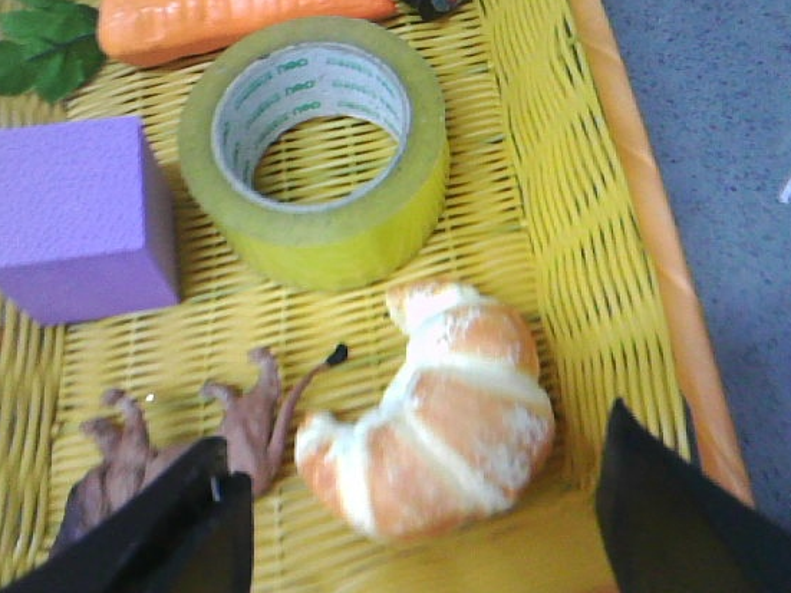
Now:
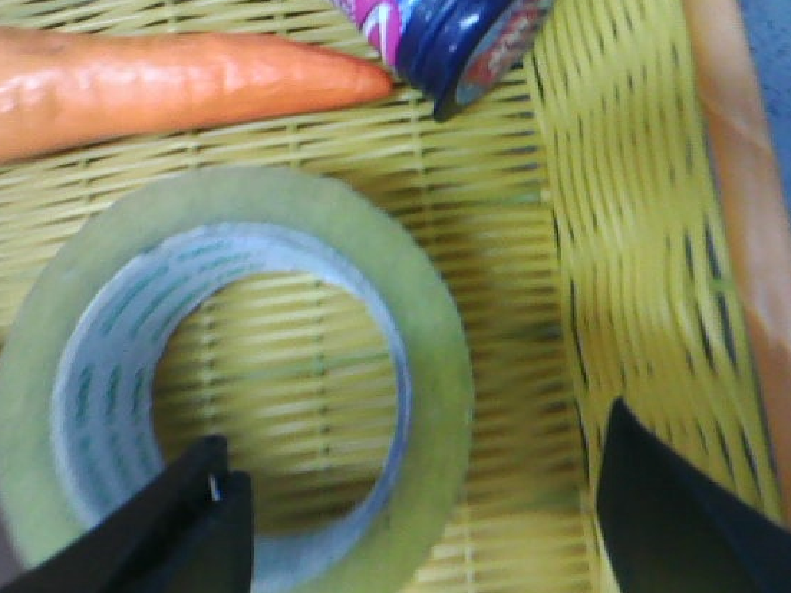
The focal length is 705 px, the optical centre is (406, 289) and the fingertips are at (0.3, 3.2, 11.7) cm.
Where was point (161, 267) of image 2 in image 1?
[268, 73]
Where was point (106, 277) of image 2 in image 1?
[241, 71]
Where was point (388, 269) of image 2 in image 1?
[399, 59]
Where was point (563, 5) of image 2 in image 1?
out of view
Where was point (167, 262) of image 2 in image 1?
[272, 69]
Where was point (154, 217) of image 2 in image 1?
[266, 42]
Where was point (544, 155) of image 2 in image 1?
[488, 45]
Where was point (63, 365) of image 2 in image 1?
[216, 112]
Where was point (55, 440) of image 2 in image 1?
[213, 146]
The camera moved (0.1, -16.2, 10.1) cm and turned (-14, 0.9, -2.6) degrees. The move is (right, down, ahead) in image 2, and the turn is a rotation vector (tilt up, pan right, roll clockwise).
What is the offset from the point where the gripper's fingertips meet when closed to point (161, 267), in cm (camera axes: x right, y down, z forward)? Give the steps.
Same point in image 1: (268, 73)
Lens distortion: small
Corrected for the turn = (268, 73) rotated by (14, -0.9, 2.6) degrees = (255, -144)
Disparity in y = -144 - 267 = -411 px
Pixels from centre = -144 - 289 = -433 px
Depth = (focal length · move down - pixels from centre · move ahead) / disparity = (705 · (-16.2) - (-433) · 10.1) / (-411) = (-11421 - (-4373.3)) / (-411) = -7047.7 / (-411) = 17.1 cm
Right of the camera = (x - centre x) · depth / focal length = (161 - 406) · 17.1 / 705 = -5.9 cm
Down from the camera = (y - centre y) · depth / focal length = (267 - 289) · 17.1 / 705 = -0.5 cm
Offset = (right, down, depth) - fingertips = (-5.9, -0.5, 17.1) - (0.3, 3.2, 11.7) = (-6.2, -3.7, 5.4) cm
Would the fingertips close on that exact spot? no
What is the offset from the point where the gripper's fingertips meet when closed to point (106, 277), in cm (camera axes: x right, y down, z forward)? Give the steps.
Same point in image 1: (241, 71)
Lens distortion: small
Corrected for the turn = (241, 71) rotated by (14, -0.9, 2.6) degrees = (224, -148)
Disparity in y = -148 - 277 = -425 px
Pixels from centre = -148 - 289 = -437 px
Depth = (focal length · move down - pixels from centre · move ahead) / disparity = (705 · (-16.2) - (-437) · 10.1) / (-425) = (-11421 - (-4413.7)) / (-425) = -7007.3 / (-425) = 16.5 cm
Right of the camera = (x - centre x) · depth / focal length = (106 - 406) · 16.5 / 705 = -7.0 cm
Down from the camera = (y - centre y) · depth / focal length = (277 - 289) · 16.5 / 705 = -0.3 cm
Offset = (right, down, depth) - fingertips = (-7.0, -0.3, 16.5) - (0.3, 3.2, 11.7) = (-7.3, -3.5, 4.8) cm
Would the fingertips close on that exact spot? no
